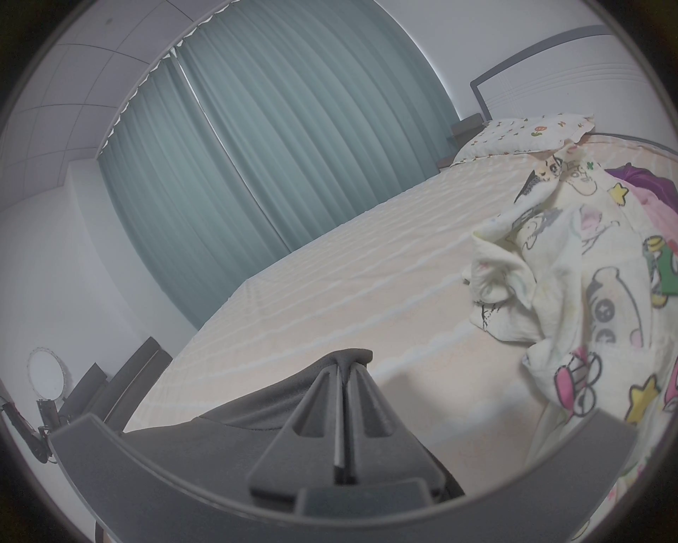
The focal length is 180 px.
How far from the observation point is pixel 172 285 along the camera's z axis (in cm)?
164.2

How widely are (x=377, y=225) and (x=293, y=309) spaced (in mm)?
418

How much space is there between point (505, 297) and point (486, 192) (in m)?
0.408

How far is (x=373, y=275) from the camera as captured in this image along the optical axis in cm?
33.8

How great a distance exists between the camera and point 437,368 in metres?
0.137

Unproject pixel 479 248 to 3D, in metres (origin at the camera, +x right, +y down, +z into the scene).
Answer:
(0.101, -0.017, 0.110)

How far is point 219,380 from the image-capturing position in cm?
28.7

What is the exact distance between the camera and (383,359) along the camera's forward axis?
17.8cm

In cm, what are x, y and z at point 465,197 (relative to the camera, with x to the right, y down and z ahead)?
(34.1, -20.0, 40.9)

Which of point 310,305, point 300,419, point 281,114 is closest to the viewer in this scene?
point 300,419

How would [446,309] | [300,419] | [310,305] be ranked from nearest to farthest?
[300,419] < [446,309] < [310,305]

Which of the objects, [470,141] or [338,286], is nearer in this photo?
[338,286]

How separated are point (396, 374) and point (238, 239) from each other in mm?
1633

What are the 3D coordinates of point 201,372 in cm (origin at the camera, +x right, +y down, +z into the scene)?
(-34.0, 25.0, 35.3)

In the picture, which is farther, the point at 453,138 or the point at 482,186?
the point at 453,138

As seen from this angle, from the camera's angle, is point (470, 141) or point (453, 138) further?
point (453, 138)

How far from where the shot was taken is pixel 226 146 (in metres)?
1.113

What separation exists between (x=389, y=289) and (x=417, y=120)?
1.495 metres

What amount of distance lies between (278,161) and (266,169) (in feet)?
0.367

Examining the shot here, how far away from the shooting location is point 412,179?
1.256 m

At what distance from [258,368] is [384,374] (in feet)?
0.706

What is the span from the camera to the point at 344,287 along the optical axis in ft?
1.183

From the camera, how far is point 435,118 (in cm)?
104.8
